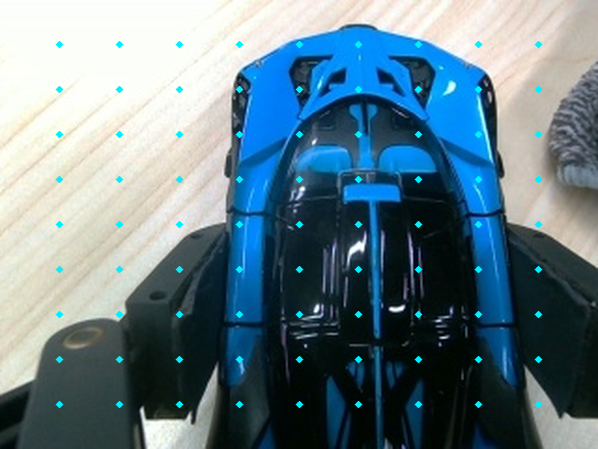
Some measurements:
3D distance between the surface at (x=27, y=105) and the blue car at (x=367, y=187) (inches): 4.7
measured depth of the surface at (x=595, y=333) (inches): 2.4
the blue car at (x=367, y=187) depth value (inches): 3.2
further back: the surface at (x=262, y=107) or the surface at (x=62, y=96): surface at (x=62, y=96)
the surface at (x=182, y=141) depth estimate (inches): 5.1
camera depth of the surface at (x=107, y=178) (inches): 5.0
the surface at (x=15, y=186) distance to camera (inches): 5.0
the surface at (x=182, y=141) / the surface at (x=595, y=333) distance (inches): 4.5
